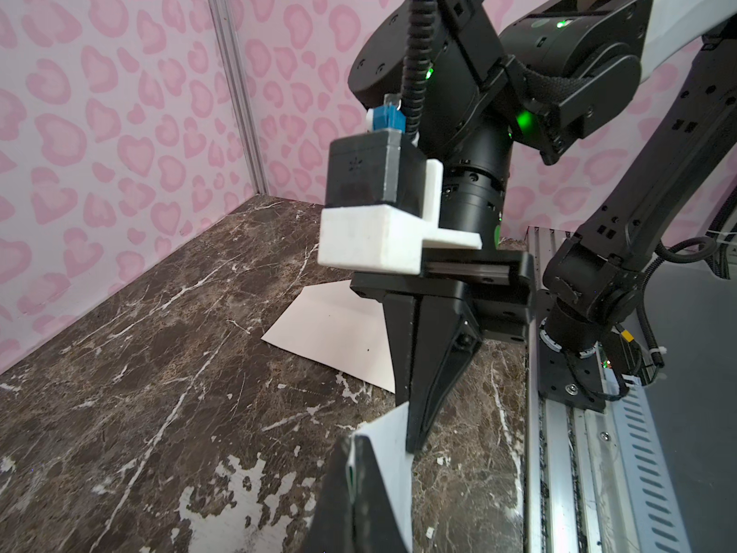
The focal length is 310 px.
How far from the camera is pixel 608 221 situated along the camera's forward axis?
1.159ft

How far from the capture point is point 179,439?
0.359 m

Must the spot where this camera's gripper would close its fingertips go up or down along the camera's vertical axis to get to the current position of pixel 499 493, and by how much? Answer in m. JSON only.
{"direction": "down", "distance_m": 0.155}

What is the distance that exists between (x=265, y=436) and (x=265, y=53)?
0.764 metres

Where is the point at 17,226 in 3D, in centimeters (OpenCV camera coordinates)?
(-53.8, -7.1, 44.2)

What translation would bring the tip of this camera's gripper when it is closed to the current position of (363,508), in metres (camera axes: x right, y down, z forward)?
(0.005, -0.005, -0.028)

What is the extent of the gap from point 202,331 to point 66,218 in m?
0.302

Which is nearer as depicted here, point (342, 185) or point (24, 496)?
point (342, 185)

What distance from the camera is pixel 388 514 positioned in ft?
0.211

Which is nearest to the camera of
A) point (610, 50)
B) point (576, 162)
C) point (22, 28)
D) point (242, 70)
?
point (610, 50)

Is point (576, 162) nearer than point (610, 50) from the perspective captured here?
No

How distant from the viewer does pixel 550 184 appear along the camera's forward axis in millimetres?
655

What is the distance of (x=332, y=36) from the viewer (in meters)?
0.650

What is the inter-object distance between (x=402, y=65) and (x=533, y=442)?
15.02 inches

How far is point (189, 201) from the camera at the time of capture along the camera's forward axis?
27.97 inches

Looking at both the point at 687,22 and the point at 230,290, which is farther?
the point at 230,290

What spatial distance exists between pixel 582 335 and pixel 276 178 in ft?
2.637

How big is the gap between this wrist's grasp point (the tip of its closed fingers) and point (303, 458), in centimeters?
29.6

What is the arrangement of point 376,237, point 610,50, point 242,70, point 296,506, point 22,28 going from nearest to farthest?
point 376,237, point 610,50, point 296,506, point 22,28, point 242,70

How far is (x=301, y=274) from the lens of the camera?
592mm

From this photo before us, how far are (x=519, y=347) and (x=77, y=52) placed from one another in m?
0.814

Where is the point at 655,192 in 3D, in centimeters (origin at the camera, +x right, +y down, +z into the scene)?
(27.8, -7.7, 31.8)

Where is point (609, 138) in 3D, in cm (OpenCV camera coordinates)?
(43.1, -23.2, 58.2)

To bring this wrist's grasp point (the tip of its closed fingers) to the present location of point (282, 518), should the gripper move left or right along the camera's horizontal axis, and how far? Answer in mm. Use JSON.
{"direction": "left", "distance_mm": 80}

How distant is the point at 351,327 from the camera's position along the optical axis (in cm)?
48.8

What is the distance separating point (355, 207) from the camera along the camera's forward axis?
0.108 metres

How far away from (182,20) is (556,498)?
0.954m
